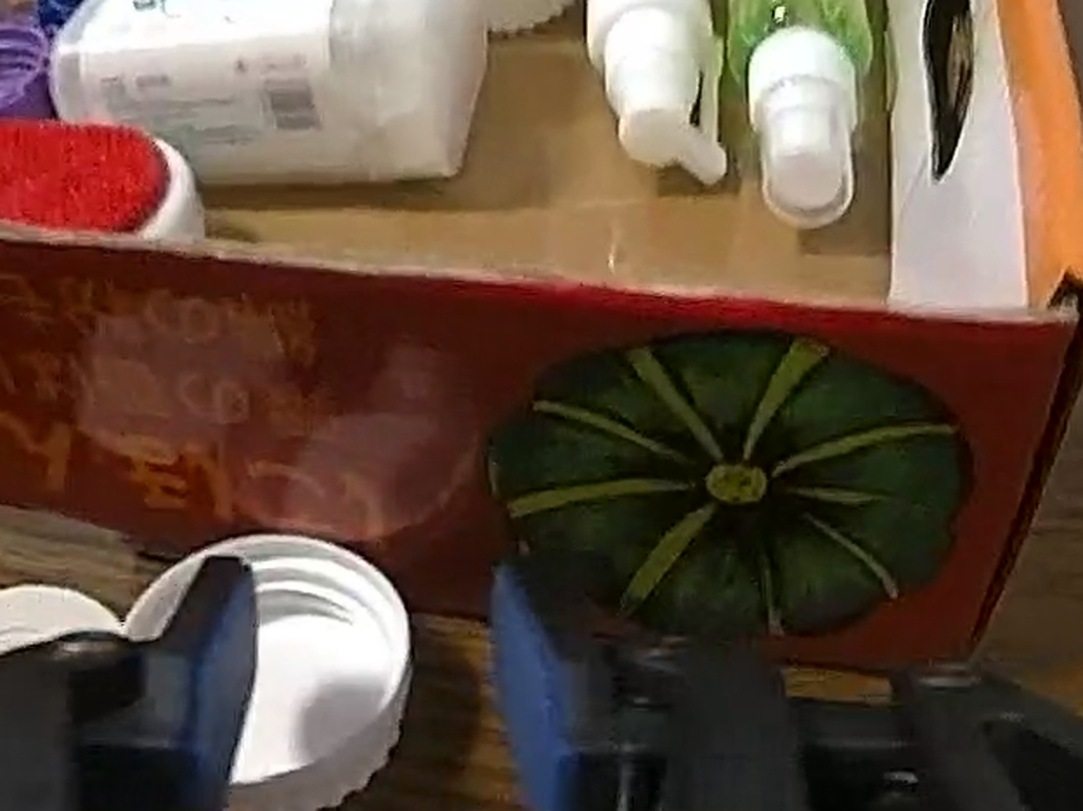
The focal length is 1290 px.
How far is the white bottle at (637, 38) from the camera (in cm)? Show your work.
Physical size ≈ 2.8 cm
Edges: (587, 42), (717, 34)
Size in the image = sqrt((717 - 587)^2 + (42 - 34)^2) = 130 px
Distance from the camera = focal length * physical size / size in the image = 1290 * 2.8 / 130 = 27.8 cm
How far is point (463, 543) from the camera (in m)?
0.17
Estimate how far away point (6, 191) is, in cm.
24.3
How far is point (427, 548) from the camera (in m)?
0.18
